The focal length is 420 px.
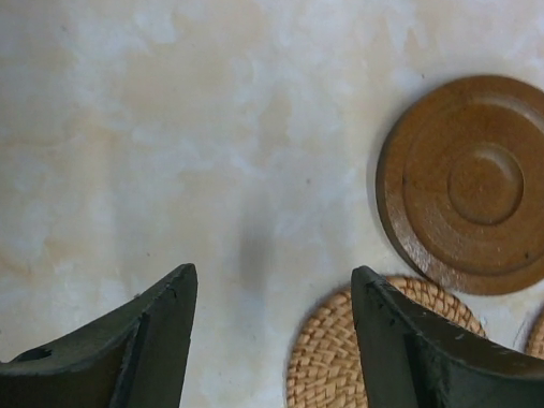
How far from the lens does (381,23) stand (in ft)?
0.703

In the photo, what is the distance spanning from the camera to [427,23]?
0.711 ft

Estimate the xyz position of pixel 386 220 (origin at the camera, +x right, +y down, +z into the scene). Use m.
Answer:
(0.056, 0.008, 0.204)

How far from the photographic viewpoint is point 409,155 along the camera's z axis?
20.4 centimetres

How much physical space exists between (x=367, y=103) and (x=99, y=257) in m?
0.150

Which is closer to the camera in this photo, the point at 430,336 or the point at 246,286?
the point at 430,336

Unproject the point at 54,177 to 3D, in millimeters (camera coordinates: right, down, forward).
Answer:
(-101, -12, 195)

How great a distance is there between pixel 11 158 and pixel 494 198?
0.766 feet

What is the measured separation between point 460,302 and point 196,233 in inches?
5.37

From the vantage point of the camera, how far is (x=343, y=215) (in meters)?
0.208

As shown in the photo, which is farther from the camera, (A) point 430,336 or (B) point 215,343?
(B) point 215,343

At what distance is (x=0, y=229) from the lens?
191mm

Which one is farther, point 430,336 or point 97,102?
point 97,102

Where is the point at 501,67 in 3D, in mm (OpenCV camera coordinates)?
(120, -71, 220)

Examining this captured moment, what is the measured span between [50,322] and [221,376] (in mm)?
84

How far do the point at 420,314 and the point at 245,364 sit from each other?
0.405 ft

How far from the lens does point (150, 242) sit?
0.648ft

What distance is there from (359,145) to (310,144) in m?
0.025

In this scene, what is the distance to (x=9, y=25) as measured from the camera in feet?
0.644

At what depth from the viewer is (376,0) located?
0.704 ft

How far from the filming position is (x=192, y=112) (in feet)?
0.665
